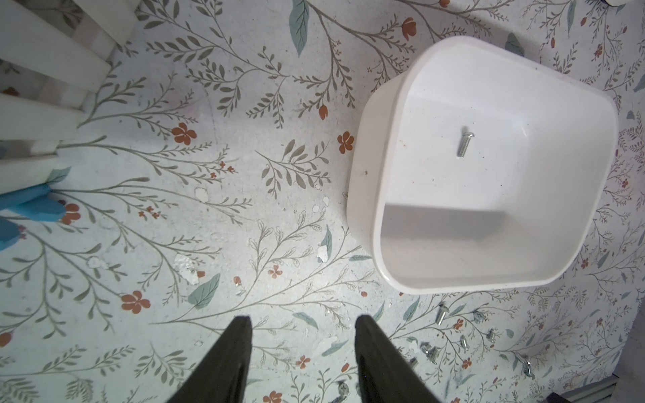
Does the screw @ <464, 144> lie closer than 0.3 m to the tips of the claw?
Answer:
yes
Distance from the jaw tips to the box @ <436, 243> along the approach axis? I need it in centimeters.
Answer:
approx. 13.5 cm
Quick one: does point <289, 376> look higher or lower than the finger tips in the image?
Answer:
lower
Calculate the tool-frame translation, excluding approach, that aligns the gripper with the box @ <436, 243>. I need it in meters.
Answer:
0.137 m to the right, 0.061 m down
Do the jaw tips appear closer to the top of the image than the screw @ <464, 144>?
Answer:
no
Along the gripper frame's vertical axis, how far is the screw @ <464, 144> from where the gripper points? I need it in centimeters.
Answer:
3.4 cm up
